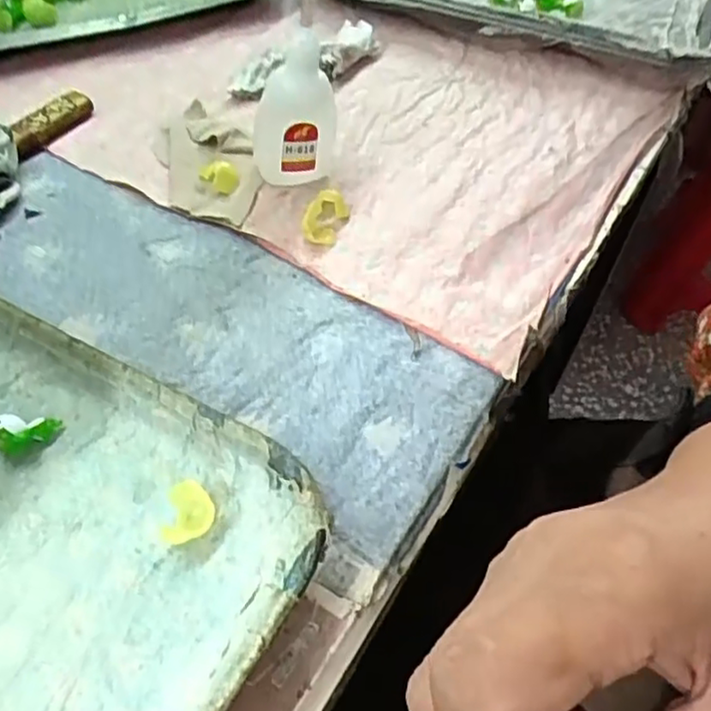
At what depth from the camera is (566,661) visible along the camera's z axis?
15.1 centimetres

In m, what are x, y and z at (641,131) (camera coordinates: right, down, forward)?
(0.183, -0.143, 0.439)

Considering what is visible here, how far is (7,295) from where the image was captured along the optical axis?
1.104ft

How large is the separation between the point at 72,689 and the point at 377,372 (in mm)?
170

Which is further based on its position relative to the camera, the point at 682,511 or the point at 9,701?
the point at 9,701

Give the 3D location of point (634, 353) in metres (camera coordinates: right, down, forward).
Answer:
(0.480, -0.004, 1.180)

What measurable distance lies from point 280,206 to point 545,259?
0.488 feet

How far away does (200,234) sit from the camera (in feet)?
1.192

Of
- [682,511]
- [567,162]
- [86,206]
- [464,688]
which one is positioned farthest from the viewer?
[567,162]

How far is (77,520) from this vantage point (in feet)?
0.859

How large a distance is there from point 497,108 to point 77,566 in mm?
355

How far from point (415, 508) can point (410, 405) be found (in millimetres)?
48

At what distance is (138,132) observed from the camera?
42.5cm

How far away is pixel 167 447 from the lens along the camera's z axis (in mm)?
279

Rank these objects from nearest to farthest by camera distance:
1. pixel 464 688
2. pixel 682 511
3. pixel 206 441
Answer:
1. pixel 464 688
2. pixel 682 511
3. pixel 206 441

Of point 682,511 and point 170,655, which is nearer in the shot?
point 682,511

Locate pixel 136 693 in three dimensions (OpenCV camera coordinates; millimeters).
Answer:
(-72, 111, 226)

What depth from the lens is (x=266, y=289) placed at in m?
0.344

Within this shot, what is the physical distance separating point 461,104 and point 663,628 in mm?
356

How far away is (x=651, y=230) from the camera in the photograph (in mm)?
1048

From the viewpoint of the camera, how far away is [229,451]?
0.890 ft

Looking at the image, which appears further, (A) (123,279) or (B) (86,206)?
(B) (86,206)

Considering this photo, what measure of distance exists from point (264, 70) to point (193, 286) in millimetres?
183
